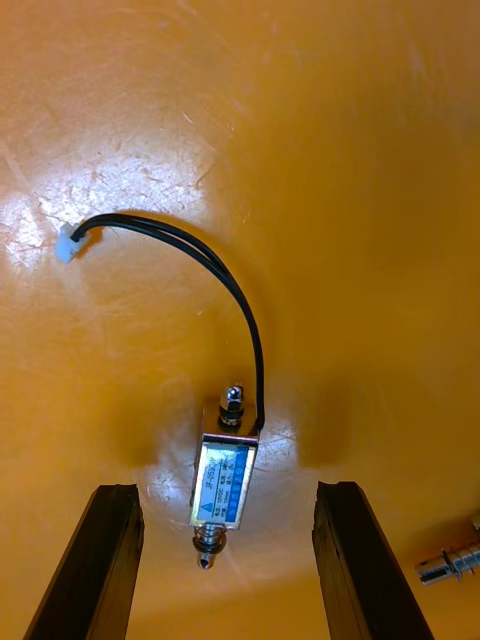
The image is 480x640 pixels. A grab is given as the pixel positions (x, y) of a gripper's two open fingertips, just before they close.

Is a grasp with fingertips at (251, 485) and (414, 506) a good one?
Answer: No

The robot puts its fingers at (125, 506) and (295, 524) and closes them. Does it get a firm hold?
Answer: Yes

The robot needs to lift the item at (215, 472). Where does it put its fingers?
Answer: [[153, 473], [282, 488]]

